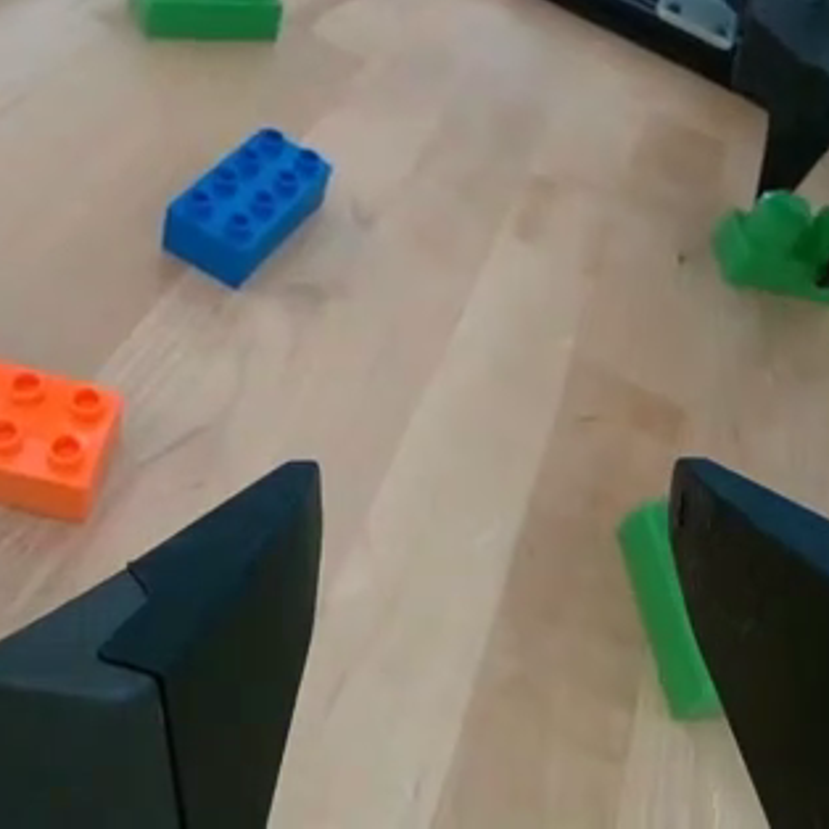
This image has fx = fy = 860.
If the robot shifts sideways to the camera's right, does it go away from or toward the blue block at column 231, row 220?
1: toward
2: away from
2

If this photo were mirrored left to right, would the blue block at column 231, row 220 end up on the right half?
1: no
2: yes
2

